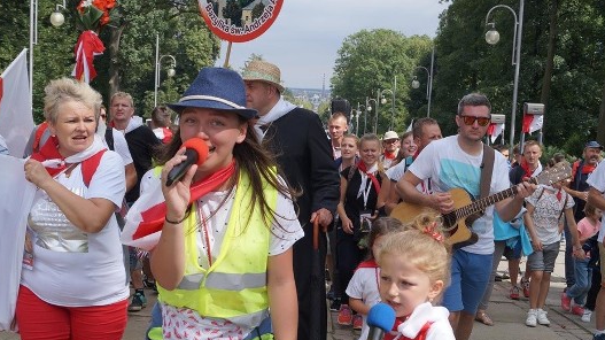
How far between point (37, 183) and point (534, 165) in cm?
747

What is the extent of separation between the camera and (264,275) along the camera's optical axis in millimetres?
2501

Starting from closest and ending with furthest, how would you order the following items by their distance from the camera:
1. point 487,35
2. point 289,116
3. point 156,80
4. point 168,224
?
point 168,224 → point 289,116 → point 487,35 → point 156,80

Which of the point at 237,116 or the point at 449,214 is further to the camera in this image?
the point at 449,214

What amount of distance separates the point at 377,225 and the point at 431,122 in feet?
10.3

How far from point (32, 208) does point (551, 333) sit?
229 inches

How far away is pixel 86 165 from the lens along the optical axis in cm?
350

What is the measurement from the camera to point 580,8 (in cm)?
3498

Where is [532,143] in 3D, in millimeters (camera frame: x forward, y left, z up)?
(9662, -2942, 345)

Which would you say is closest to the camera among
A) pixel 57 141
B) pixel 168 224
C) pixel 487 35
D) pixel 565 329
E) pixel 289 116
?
pixel 168 224

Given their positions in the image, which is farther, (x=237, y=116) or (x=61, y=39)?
(x=61, y=39)

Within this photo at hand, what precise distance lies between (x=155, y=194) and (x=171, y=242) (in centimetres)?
26

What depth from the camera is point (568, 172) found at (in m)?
5.49

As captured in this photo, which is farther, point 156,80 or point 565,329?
point 156,80

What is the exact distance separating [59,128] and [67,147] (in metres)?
0.10

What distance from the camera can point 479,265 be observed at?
5.11 metres

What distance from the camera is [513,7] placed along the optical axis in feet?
117

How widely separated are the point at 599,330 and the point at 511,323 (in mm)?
1222

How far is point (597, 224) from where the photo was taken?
29.5ft

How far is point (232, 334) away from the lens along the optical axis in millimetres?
2483

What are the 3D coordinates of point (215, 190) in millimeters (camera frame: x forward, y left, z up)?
(2440, 287, -66)

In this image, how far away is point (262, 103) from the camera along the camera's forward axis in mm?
4497

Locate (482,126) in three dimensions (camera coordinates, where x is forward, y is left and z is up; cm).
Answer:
(508, -122, 29)
